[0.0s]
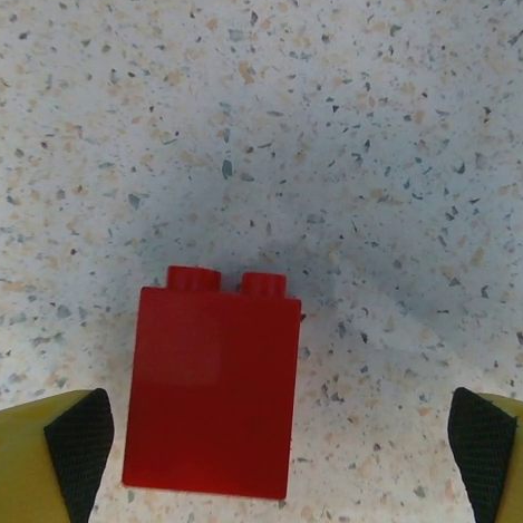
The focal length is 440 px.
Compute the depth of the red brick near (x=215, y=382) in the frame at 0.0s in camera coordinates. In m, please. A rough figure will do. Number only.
0.09
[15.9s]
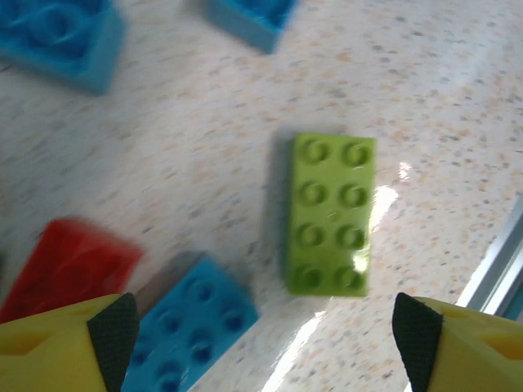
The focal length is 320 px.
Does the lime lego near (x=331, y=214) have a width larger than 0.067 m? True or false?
false
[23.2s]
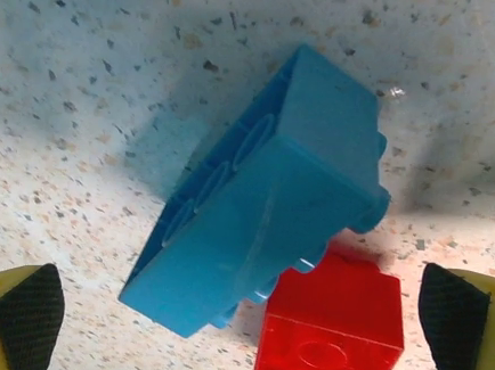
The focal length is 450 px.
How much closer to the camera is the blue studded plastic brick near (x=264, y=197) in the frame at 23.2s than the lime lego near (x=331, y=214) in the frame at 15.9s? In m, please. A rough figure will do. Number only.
0.05
